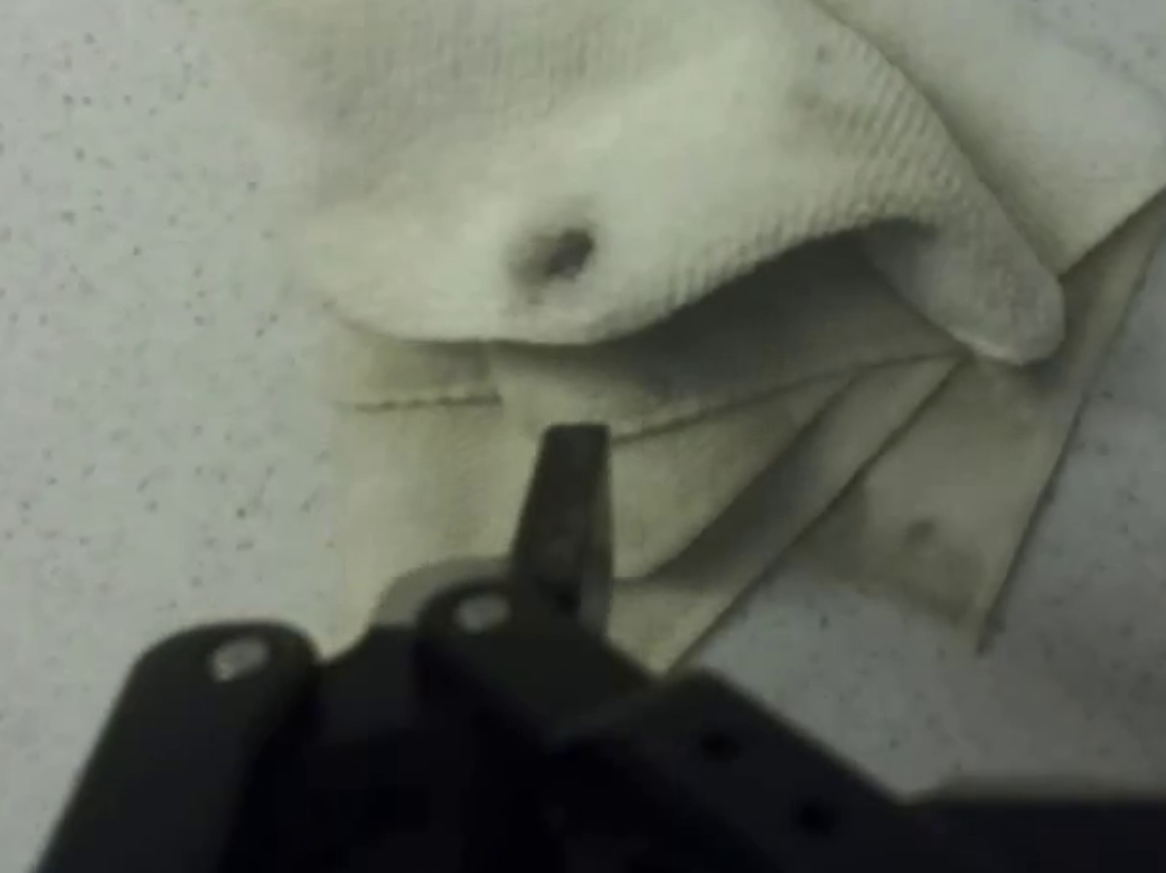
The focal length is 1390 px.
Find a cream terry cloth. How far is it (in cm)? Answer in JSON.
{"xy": [741, 209], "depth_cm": 17.7}
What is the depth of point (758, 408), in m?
0.24
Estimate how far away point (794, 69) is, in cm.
18.8
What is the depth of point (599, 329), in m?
0.18
